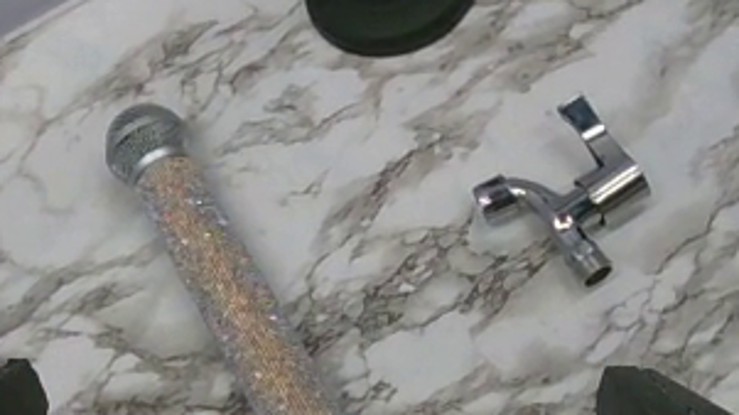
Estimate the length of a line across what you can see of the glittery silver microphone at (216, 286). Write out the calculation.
Real span ≈ 3.8 cm
Edge pixels: (194, 299), (257, 265)
Span in the image = √((257 − 194)² + (299 − 265)²) = 72 px
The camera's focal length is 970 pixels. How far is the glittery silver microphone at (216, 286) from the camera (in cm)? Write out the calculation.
Depth = focal length × real span ÷ span in the image = 970 × 3.8 ÷ 72 = 51.2 cm
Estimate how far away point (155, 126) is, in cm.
54.8
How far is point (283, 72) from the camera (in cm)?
60.0
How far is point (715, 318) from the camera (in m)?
0.482
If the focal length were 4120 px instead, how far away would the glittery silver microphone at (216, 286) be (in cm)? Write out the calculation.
Depth = focal length × real span ÷ span in the image = 4120 × 3.8 ÷ 72 = 217.4 cm
